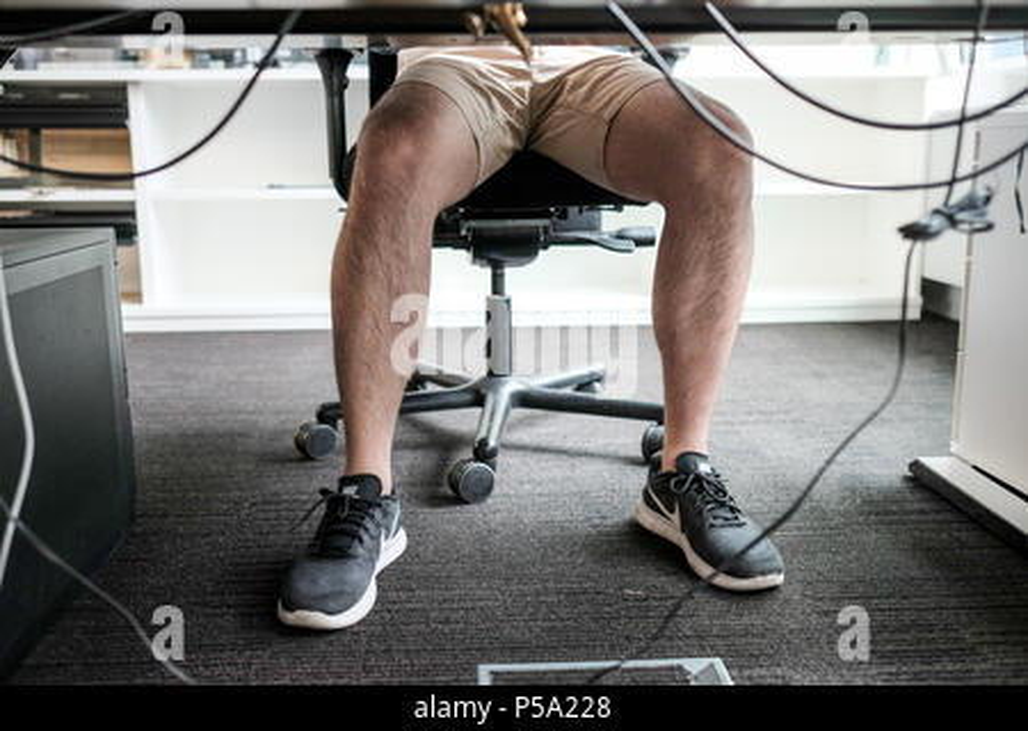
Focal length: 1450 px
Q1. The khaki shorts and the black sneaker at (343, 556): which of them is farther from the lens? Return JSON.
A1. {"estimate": "khaki shorts"}

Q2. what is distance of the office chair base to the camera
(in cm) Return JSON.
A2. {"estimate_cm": 219}

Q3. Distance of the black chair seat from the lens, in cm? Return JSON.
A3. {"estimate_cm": 197}

